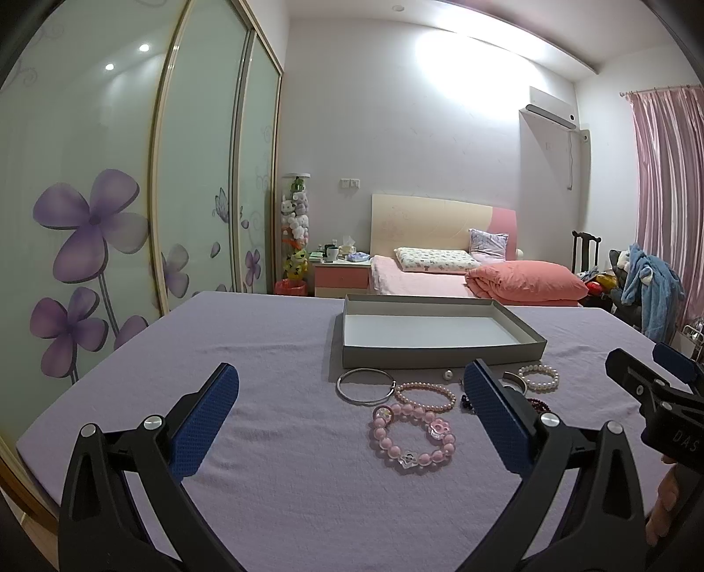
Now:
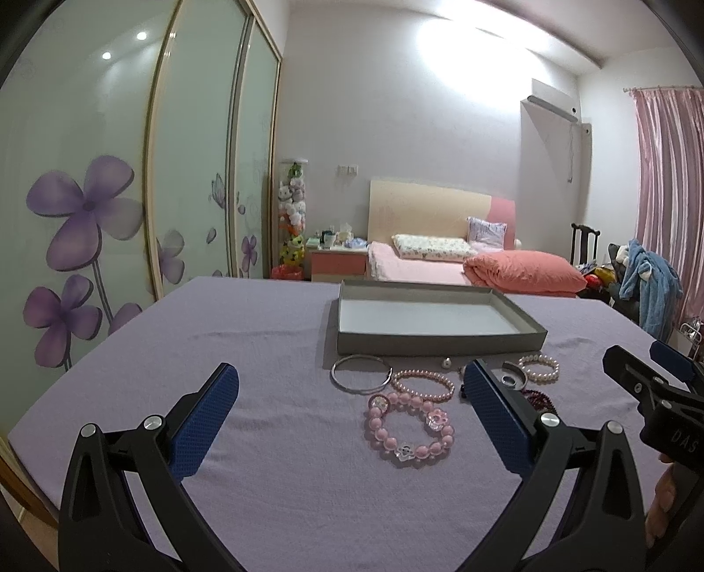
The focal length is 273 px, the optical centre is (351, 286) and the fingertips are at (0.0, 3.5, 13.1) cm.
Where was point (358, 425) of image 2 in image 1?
[364, 435]
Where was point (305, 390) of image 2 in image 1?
[311, 402]
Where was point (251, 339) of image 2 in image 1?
[257, 353]
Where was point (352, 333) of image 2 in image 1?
[356, 347]
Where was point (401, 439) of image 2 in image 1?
[404, 448]
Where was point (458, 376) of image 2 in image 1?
[459, 387]
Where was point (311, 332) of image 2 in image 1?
[316, 347]
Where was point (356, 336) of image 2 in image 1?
[360, 350]
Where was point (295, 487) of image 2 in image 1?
[304, 494]
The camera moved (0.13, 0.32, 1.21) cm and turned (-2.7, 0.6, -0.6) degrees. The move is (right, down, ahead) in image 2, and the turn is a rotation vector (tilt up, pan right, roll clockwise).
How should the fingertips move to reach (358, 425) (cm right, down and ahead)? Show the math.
Match in image 1: (364, 435)
Lens distortion: too large to triangulate
Estimated depth ≈ 23.0 cm
Right of the camera ≈ 0.7 cm
Down from the camera ≈ 13.0 cm
From the fingertips = (right, down, depth) - fingertips = (0.7, 13.0, 23.0) - (0.0, 3.5, 13.1) = (0.7, 9.5, 9.9) cm
Between the fingers? no
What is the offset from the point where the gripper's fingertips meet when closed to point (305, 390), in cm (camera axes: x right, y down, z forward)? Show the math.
Match in image 1: (311, 402)
Lens distortion: small
With the camera's turn undone = (311, 402) rotated by (2.7, -0.6, 0.6) degrees = (308, 387)
Disparity in x = 308 - 305 = 3 px, too small to triangulate
Estimated depth ≈ 27.2 cm
Right of the camera ≈ -4.9 cm
Down from the camera ≈ 11.0 cm
From the fingertips = (right, down, depth) - fingertips = (-4.9, 11.0, 27.2) - (0.0, 3.5, 13.1) = (-4.9, 7.5, 14.1) cm
Between the fingers? no
